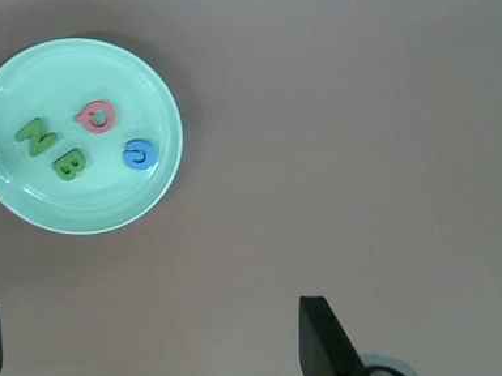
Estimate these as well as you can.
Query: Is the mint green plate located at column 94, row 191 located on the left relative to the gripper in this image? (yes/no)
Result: Yes.
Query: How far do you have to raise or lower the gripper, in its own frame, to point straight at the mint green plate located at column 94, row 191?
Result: Down by 53 mm.
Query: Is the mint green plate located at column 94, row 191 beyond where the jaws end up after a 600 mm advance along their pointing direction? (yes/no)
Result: No.
